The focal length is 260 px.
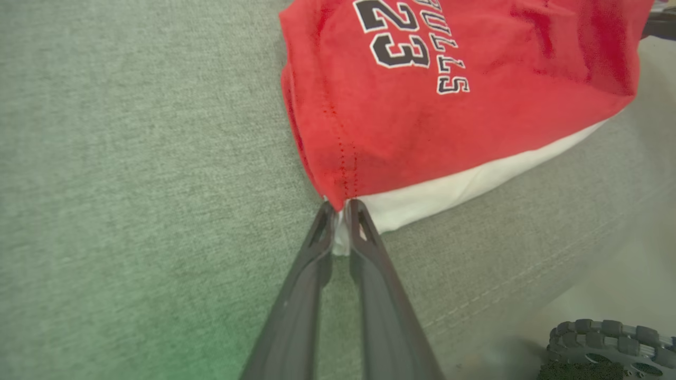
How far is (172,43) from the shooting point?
11.2 centimetres

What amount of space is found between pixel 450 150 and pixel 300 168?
7.1cm

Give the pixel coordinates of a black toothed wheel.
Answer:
(607, 349)

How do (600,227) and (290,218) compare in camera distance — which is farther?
(600,227)

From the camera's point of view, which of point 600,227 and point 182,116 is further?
point 600,227

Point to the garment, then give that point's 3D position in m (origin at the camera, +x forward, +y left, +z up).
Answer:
(423, 121), at (0.115, -0.038, 0.036)

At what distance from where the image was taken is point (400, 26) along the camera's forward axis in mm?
118

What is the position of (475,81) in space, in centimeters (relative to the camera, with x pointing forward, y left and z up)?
(13.9, -7.5, 6.6)

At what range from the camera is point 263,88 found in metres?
0.112

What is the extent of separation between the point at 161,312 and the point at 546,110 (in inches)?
8.29

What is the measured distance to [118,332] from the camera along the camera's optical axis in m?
0.075

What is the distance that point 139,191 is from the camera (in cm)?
8.6

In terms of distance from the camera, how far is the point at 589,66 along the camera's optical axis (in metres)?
0.167

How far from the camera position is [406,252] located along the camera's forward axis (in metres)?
0.108

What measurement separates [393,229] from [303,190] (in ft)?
0.137

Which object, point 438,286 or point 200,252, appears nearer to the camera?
point 200,252

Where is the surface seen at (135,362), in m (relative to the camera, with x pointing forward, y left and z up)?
(0.076, 0.062, -0.049)

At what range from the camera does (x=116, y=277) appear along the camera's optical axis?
0.253 ft

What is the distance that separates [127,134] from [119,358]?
0.246 feet
